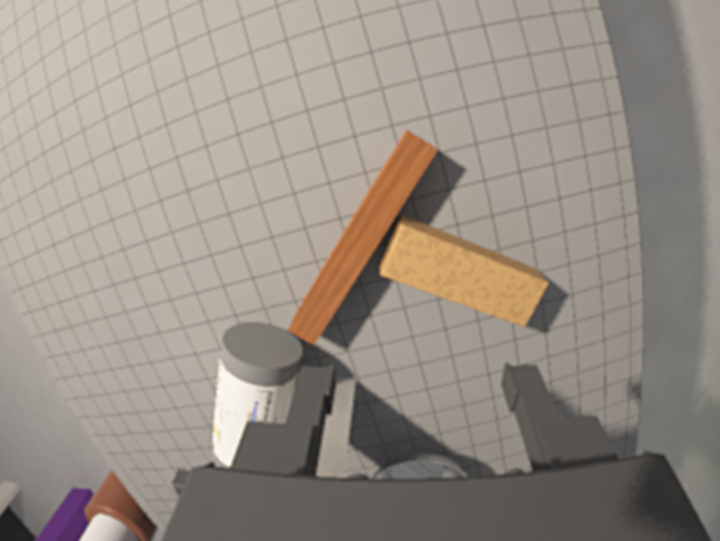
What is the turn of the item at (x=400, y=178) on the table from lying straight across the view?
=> 60°
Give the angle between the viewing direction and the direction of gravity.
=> 21°
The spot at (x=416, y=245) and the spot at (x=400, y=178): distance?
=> 1.6 inches
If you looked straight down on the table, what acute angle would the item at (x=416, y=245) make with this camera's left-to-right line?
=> 20°
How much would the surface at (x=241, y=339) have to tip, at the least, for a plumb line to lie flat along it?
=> 0°
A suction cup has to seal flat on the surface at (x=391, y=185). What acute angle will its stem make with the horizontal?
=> 90°
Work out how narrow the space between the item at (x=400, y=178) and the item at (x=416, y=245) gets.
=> 0.2 inches
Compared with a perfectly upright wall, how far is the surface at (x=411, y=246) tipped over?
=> 90°
